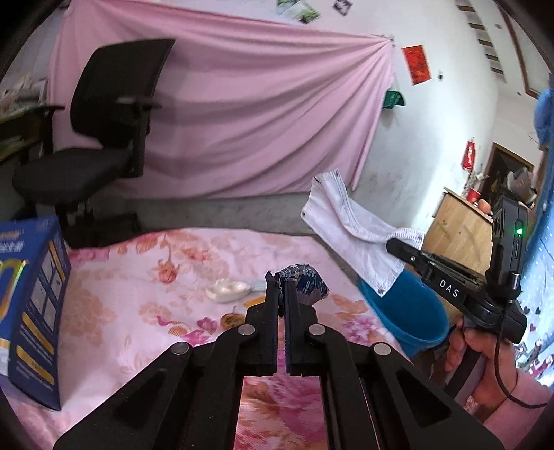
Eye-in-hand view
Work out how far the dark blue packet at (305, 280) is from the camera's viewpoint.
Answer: 14.3 cm
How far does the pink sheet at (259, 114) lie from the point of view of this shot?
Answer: 90.2 cm
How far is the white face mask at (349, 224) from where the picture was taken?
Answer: 23.8 cm
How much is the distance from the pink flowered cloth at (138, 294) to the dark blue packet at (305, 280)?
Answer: 18.1 cm
